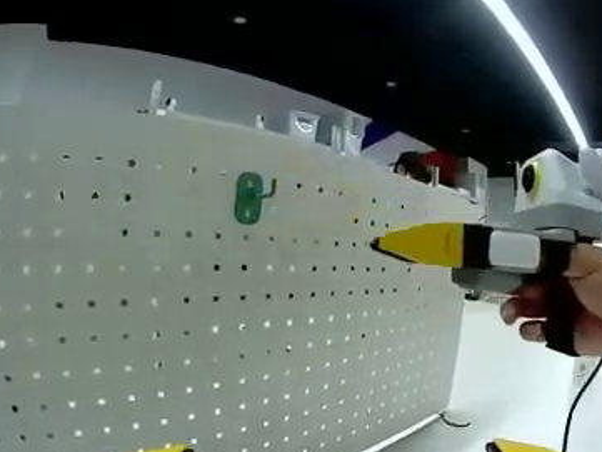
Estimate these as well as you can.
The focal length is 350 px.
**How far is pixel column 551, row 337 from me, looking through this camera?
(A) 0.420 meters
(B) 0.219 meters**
(B)

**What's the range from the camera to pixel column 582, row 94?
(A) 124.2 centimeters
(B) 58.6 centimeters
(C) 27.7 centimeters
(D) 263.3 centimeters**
(D)

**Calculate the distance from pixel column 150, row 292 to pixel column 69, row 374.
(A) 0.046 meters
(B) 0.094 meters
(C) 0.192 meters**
(B)

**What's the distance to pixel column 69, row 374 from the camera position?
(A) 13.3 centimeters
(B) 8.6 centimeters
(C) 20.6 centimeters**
(C)

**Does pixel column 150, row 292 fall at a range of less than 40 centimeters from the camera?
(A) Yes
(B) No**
(A)

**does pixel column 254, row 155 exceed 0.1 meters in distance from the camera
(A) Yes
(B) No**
(A)

